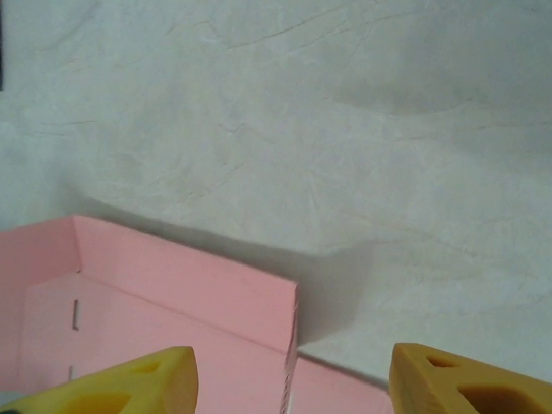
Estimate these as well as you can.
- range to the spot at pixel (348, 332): 17.3cm
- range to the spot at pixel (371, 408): 17.0cm
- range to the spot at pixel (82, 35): 23.5cm
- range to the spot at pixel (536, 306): 14.1cm
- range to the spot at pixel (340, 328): 17.5cm
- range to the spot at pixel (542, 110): 13.8cm
